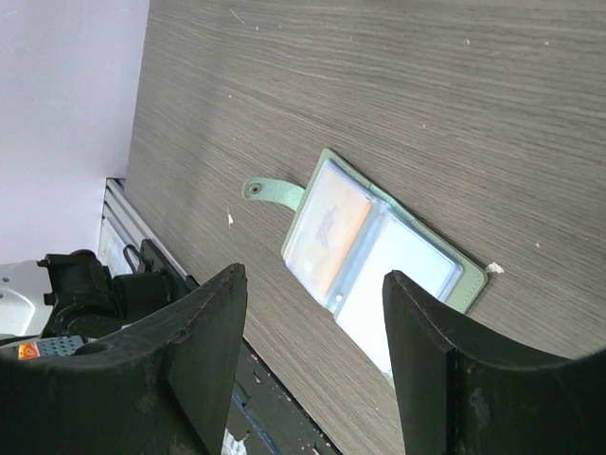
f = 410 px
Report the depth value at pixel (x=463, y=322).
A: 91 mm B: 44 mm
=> A
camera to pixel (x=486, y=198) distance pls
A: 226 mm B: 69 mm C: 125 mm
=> A
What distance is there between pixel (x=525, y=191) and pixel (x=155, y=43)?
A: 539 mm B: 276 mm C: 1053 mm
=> A
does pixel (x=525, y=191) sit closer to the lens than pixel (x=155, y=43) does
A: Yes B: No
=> A
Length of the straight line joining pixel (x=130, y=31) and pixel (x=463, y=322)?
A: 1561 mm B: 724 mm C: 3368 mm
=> B
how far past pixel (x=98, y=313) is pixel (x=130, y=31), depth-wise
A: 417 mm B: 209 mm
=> B
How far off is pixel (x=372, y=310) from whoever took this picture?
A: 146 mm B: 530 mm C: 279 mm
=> C
